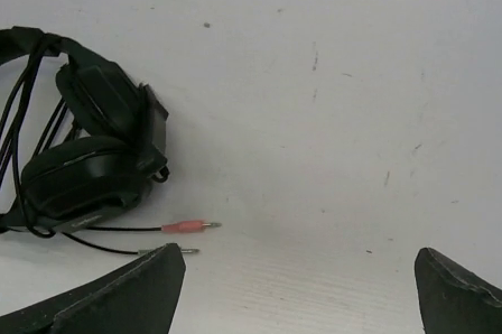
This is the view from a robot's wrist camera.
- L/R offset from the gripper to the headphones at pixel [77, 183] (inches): left: 6.2
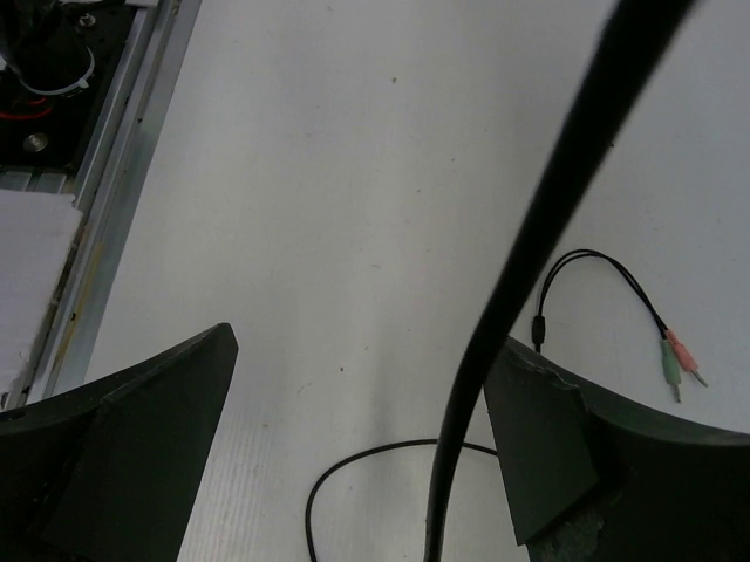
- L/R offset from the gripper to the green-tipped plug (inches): right: 8.8
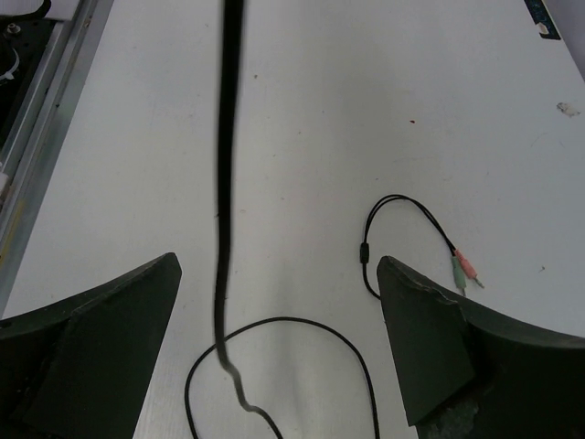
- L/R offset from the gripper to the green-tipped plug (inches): right: 7.0
